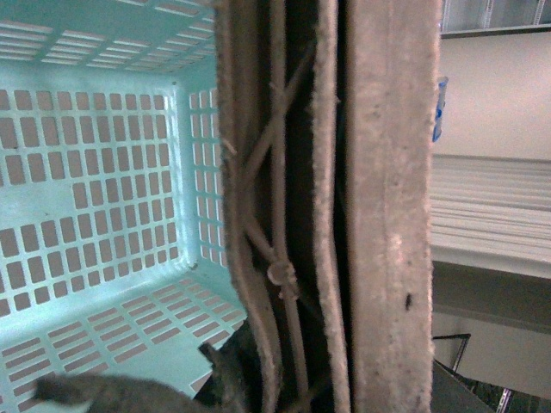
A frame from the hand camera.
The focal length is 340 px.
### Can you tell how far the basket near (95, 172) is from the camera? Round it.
29 cm

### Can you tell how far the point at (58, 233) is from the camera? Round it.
28 cm

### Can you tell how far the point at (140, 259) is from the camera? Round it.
34 cm

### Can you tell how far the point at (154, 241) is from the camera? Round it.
35 cm

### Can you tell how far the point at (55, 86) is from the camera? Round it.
26 cm

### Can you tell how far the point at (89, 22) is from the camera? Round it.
19 cm

